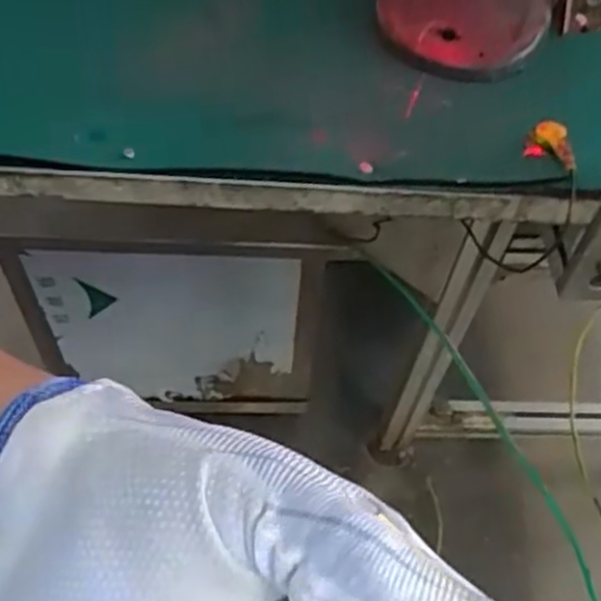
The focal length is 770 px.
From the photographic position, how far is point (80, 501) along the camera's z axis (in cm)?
18.0

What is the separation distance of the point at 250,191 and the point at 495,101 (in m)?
0.156

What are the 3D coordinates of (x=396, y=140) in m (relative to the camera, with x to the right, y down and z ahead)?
(0.053, -0.089, 0.431)

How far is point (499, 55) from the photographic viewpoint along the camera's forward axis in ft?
1.545

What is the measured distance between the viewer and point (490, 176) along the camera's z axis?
1.362 feet

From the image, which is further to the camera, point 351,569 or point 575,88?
point 575,88

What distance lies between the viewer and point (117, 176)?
0.404m

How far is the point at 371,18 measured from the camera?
19.83 inches

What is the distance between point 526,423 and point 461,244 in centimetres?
46.4

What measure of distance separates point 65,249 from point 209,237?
0.147 m

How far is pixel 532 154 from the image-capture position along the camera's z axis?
435mm

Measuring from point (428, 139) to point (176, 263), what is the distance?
1.359ft

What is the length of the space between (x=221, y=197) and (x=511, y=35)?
0.681ft

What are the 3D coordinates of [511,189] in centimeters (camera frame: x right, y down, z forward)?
(11.4, -6.0, 41.9)

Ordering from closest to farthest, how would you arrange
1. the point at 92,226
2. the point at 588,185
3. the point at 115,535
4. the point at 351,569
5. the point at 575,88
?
the point at 351,569, the point at 115,535, the point at 588,185, the point at 575,88, the point at 92,226

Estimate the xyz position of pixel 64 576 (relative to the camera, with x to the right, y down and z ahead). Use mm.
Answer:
(-56, 66, 179)

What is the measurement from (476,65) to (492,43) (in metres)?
0.016

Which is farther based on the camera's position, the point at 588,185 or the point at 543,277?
the point at 543,277

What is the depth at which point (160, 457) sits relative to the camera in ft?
0.576

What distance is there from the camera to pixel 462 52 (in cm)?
47.1

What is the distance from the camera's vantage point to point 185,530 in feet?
0.546

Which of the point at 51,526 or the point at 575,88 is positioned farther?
the point at 575,88

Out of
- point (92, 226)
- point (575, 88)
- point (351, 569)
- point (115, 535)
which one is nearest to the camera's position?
point (351, 569)
